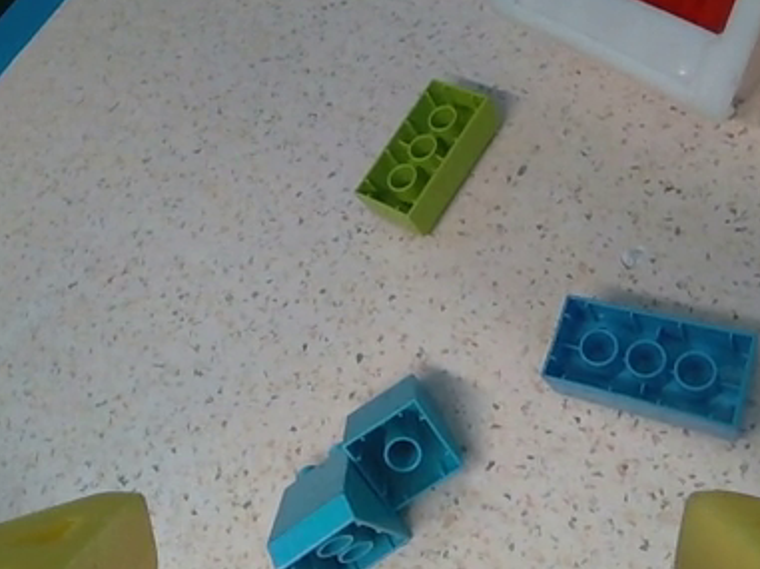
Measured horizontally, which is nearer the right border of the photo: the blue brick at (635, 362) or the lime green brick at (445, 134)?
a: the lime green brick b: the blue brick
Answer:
b
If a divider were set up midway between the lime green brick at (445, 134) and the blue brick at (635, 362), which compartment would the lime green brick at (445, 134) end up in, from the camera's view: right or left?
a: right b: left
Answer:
b
